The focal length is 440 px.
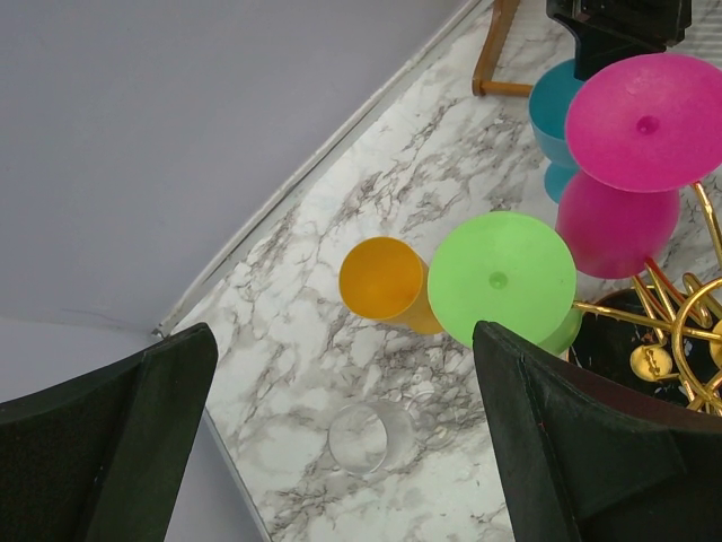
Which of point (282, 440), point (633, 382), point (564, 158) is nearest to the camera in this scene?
point (564, 158)

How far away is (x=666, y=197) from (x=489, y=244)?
13.2 cm

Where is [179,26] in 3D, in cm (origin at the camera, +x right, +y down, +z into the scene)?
(-19.3, -26.0, 45.5)

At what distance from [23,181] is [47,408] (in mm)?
523

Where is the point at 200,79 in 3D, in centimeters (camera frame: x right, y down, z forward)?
(-19.1, -22.8, 50.8)

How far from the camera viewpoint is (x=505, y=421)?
0.389ft

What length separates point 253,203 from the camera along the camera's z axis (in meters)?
0.70

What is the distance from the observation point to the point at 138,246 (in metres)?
0.63

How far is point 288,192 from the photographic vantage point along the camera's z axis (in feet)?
2.32

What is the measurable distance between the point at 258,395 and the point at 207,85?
417 mm

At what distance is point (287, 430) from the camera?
23.98 inches

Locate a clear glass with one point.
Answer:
(371,438)

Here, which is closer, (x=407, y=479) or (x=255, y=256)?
(x=407, y=479)

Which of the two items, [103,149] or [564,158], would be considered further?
[103,149]

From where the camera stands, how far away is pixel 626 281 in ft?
1.55

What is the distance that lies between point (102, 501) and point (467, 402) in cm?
47.8

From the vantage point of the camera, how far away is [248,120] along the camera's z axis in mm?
587

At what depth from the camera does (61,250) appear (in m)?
0.56
